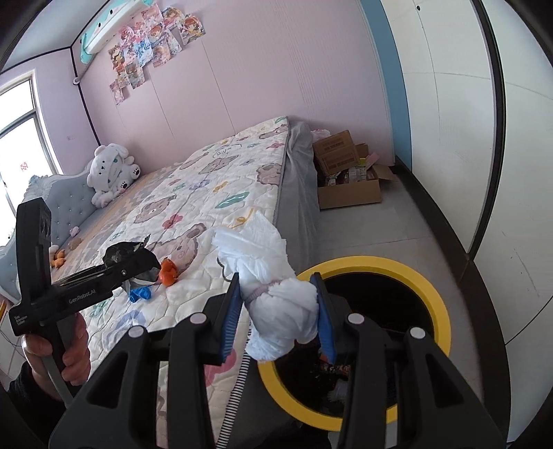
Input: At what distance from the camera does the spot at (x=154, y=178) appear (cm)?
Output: 162.5 cm
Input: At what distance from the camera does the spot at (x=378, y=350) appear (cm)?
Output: 5.7 cm
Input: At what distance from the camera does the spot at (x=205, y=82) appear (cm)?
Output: 135.4 cm
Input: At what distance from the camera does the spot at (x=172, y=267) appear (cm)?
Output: 39.7 cm
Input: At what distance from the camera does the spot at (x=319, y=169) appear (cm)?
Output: 140.8 cm
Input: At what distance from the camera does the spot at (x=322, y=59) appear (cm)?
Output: 113.6 cm
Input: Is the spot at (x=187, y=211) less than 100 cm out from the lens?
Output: Yes
